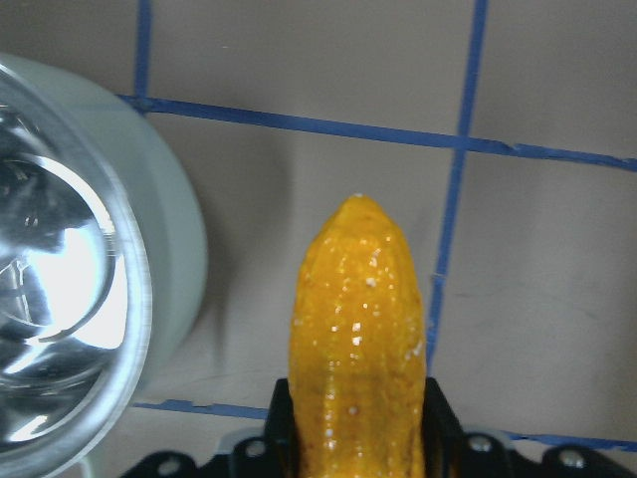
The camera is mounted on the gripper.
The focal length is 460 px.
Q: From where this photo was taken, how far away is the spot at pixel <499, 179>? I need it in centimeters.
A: 35.5 cm
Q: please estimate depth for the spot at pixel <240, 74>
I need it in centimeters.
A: 33.8 cm
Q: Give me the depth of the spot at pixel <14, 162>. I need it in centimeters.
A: 29.3 cm
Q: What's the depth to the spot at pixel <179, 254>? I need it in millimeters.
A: 271 mm
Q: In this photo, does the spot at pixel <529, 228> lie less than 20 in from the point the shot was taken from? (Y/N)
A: Y
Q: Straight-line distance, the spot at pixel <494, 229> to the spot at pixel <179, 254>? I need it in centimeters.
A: 23.7 cm
